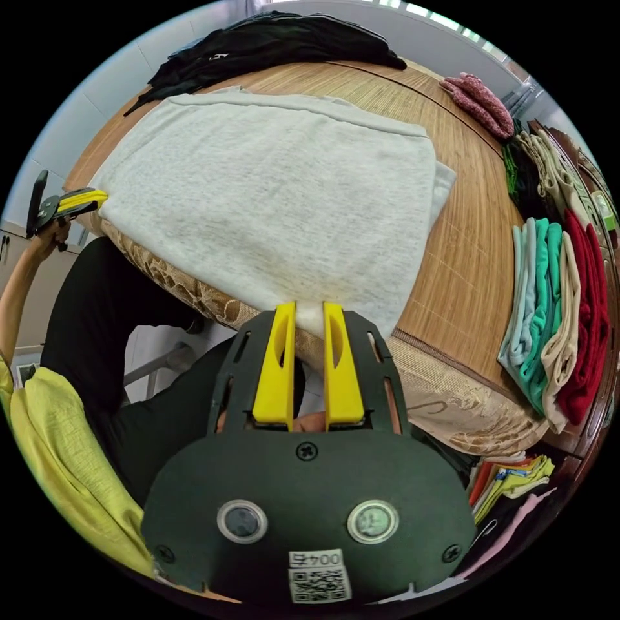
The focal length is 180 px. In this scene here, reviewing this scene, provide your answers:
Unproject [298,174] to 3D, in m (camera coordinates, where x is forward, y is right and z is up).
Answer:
(0.169, -0.014, 0.159)

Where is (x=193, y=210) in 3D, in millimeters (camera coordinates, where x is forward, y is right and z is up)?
(161, -136, 119)

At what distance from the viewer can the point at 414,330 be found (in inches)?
7.72

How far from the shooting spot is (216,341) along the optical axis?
0.827 meters

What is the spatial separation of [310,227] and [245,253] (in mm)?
70

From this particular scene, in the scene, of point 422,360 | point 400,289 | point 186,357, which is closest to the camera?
point 400,289

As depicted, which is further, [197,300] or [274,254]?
[197,300]

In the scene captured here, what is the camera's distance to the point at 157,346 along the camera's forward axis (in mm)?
784

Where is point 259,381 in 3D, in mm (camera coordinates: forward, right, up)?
(71, -22, -29)

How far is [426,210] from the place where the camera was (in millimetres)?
151

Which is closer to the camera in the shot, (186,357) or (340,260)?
(340,260)

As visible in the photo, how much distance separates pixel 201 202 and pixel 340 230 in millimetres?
164

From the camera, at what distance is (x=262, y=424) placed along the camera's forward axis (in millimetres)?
60

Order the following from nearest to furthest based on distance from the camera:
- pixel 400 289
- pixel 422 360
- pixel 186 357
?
pixel 400 289 < pixel 422 360 < pixel 186 357

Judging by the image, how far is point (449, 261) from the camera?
20.5cm

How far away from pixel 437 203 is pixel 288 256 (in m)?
0.213

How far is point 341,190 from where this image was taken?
169mm

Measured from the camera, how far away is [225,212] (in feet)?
0.533

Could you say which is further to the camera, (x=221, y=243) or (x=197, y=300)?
(x=197, y=300)

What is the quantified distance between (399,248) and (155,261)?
32.3 centimetres

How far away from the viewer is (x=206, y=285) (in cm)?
20.0

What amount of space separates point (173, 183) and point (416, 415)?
519 millimetres

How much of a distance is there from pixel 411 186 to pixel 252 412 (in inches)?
9.93
